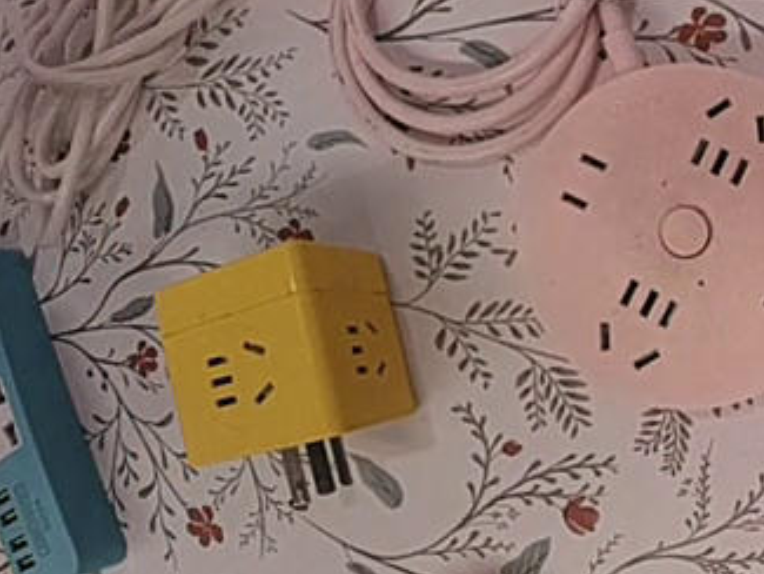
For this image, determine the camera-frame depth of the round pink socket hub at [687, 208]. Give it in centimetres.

21.7 cm.

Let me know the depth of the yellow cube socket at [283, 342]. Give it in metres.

0.230 m.

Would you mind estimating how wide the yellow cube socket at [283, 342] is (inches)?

3.0 in.

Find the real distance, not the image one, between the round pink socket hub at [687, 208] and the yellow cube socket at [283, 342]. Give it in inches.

4.8 in.

